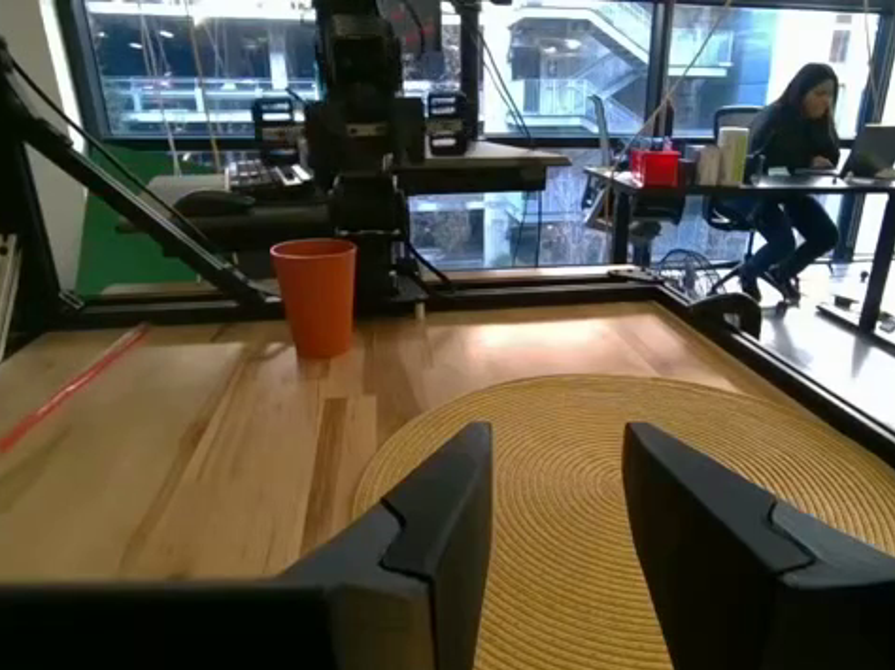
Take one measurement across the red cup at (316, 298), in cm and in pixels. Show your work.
Physical span ≈ 6.3 cm
Edge pixels: (284, 298), (352, 298)
Span in pixels = 352 − 284 = 68 px
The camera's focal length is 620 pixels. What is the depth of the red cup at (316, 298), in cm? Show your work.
Depth = focal length × physical span ÷ span in pixels = 620 × 6.3 ÷ 68 = 57.4 cm
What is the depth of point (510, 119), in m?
3.47
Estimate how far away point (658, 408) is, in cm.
51.2
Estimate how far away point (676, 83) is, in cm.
349.5
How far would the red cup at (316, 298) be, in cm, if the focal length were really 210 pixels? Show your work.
Depth = focal length × physical span ÷ span in pixels = 210 × 6.3 ÷ 68 = 19.5 cm
